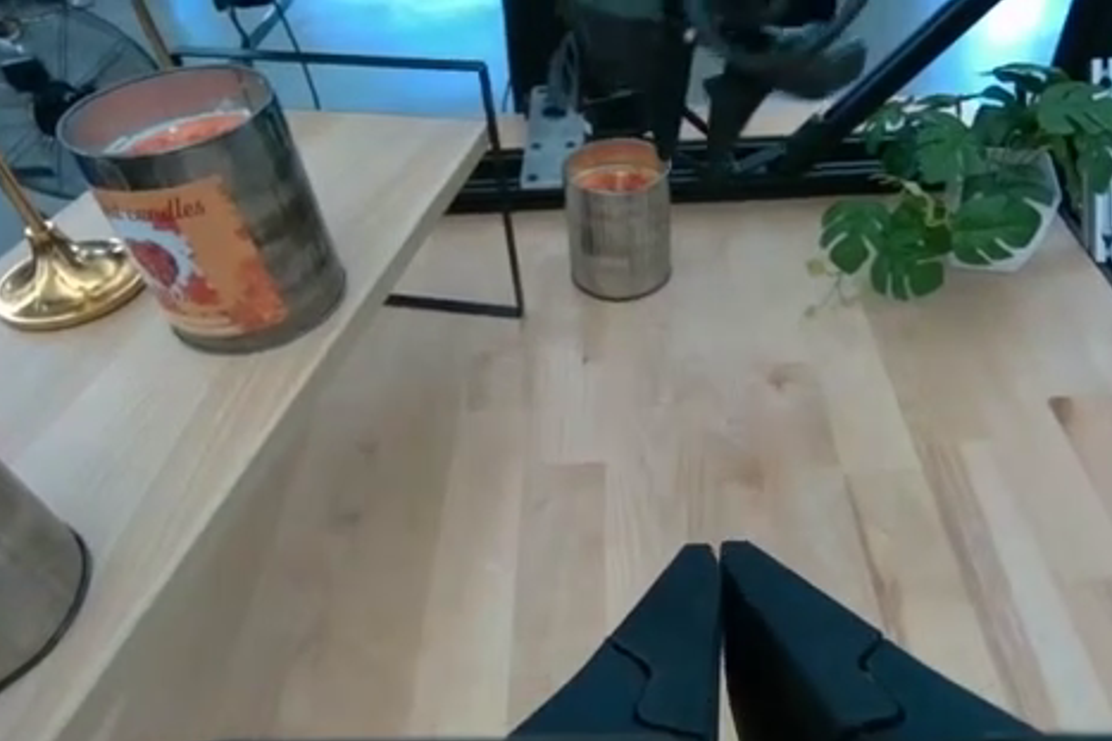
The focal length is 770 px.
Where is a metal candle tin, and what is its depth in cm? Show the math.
Location: (205, 196)
Endpoints: (150, 76), (265, 345)
Span in the image = √((265 − 150)² + (345 − 76)²) = 293 px
Real span ≈ 11.5 cm
Distance = focal length × real span ÷ span in the image = 770 × 11.5 ÷ 293 = 30.2 cm
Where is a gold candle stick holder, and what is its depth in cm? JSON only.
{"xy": [72, 282], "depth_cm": 34.5}
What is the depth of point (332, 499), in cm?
46.2
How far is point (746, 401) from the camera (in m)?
0.505
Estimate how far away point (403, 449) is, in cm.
48.9
